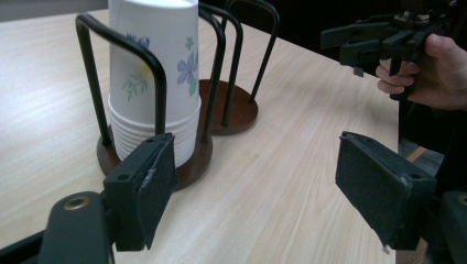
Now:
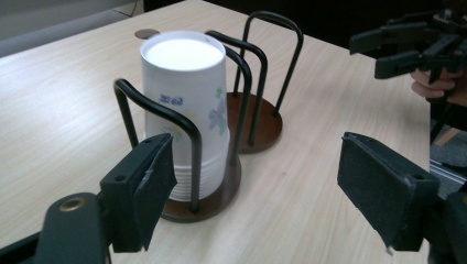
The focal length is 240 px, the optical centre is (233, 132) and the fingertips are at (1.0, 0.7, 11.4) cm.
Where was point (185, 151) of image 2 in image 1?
[151, 106]
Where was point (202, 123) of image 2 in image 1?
[169, 73]
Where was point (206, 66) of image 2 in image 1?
[177, 6]
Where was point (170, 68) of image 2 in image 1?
[138, 2]
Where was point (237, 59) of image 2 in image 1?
[212, 21]
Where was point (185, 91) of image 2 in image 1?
[153, 31]
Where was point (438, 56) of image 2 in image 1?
[396, 45]
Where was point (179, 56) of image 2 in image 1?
out of view
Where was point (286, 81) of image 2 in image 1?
[262, 69]
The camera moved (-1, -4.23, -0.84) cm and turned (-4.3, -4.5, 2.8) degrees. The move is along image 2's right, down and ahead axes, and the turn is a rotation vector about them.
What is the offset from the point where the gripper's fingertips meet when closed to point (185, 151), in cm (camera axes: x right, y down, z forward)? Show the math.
In image 1: (151, 106)
Lens distortion: small
Corrected for the turn = (151, 106) rotated by (4.3, 4.5, -2.8) degrees = (169, 92)
Disparity in y = 92 − 151 = -59 px
Pixels from centre = 92 − 132 = -40 px
Depth = (focal length × move down − pixels from centre × move ahead) / disparity = (240 × (-4.23) − (-40) × (-0.84)) / (-59) = (-1015.2 − 33.6) / (-59) = -1048.8 / (-59) = 17.8 cm
Right of the camera = (x − centre x) × depth / focal length = (185 − 233) × 17.8 / 240 = -3.6 cm
Down from the camera = (y − centre y) × depth / focal length = (151 − 132) × 17.8 / 240 = 1.4 cm
From the fingertips = (right, down, depth) − fingertips = (-3.6, 1.4, 17.8) − (1.0, 0.7, 11.4) = (-4.6, 0.7, 6.4) cm
Between the fingers? no
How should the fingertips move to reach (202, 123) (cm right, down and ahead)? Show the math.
In image 1: (169, 73)
Lens distortion: small
Corrected for the turn = (169, 73) rotated by (4.3, 4.5, -2.8) degrees = (184, 58)
Disparity in y = 58 − 123 = -65 px
Pixels from centre = 58 − 132 = -74 px
Depth = (focal length × move down − pixels from centre × move ahead) / disparity = (240 × (-4.23) − (-74) × (-0.84)) / (-65) = (-1015.2 − 62.16) / (-65) = -1077.36 / (-65) = 16.6 cm
Right of the camera = (x − centre x) × depth / focal length = (202 − 233) × 16.6 / 240 = -2.1 cm
Down from the camera = (y − centre y) × depth / focal length = (123 − 132) × 16.6 / 240 = -0.6 cm
From the fingertips = (right, down, depth) − fingertips = (-2.1, -0.6, 16.6) − (1.0, 0.7, 11.4) = (-3.1, -1.3, 5.2) cm
Between the fingers? no
